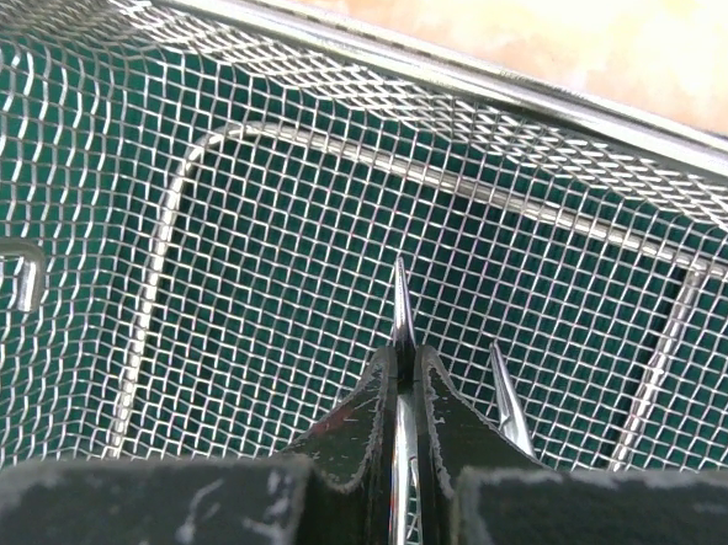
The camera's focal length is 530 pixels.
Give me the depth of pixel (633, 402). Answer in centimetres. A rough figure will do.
15
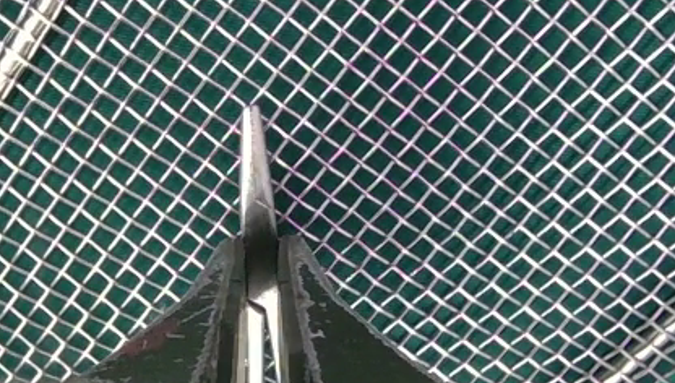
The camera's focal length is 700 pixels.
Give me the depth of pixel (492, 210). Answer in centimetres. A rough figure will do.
15
